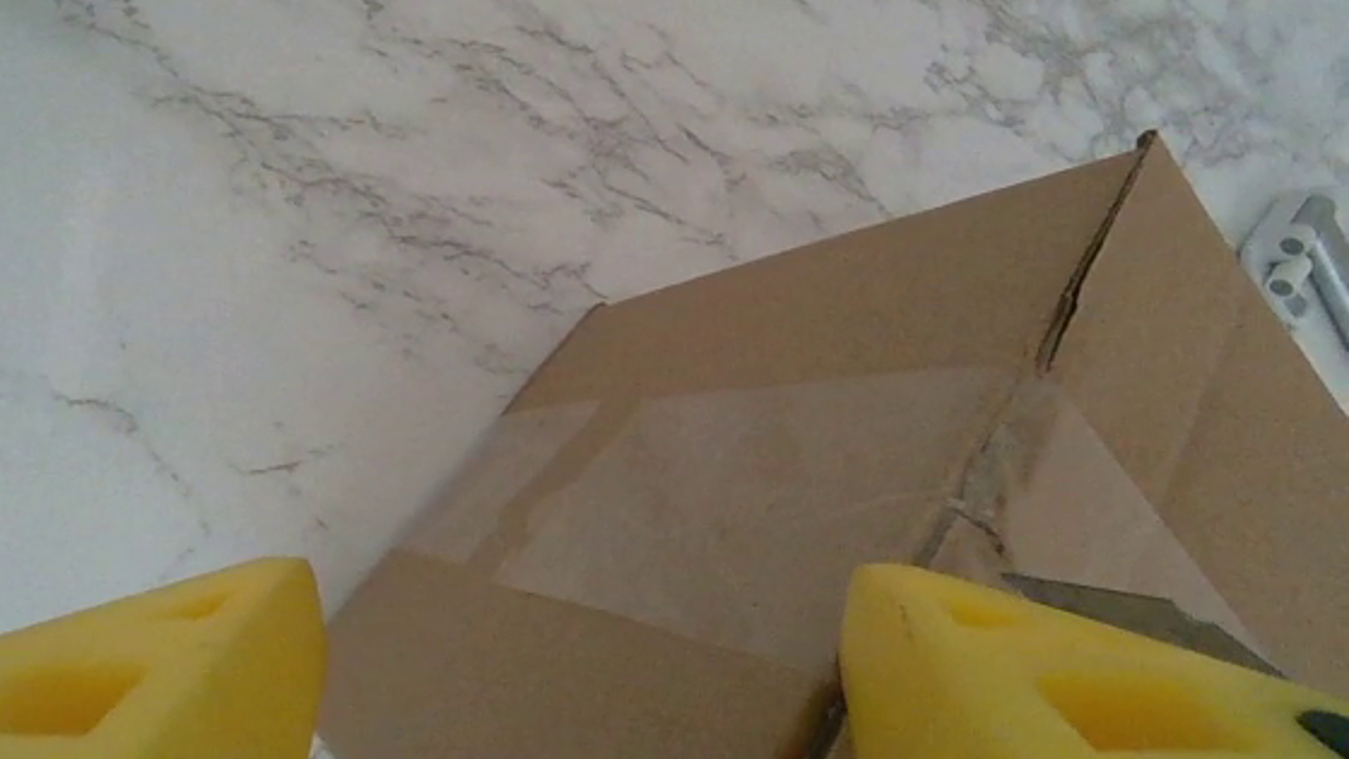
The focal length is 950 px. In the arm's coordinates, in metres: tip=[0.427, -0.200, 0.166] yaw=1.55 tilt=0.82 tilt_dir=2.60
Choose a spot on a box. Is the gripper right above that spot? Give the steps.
Box: at (586, 685)
Where the gripper would land: (291, 533)
Error right in the picture ≈ 0.014 m
Error up in the picture ≈ -0.014 m
Picture right, in the arm's axes = (cos(yaw), sin(yaw)) = (cos(1.55), sin(1.55)) = (0.021, 1.000)
Picture up, in the arm's axes = (-sin(yaw), cos(yaw)) = (-1.000, 0.021)
Move = error right * picture right + error up * picture up = 0.014 * (0.021, 1.000) + (-0.014) * (-1.000, 0.021) = (0.014, 0.014) m
Target = tip + move = (0.427, -0.200) + (0.014, 0.014) = (0.441, -0.186) m
Distance to move = sqrt(0.014^2 + 0.014^2) = 0.01980 m
Lined up (within 0.02 m)? 0.01980 < 0.02, so yes
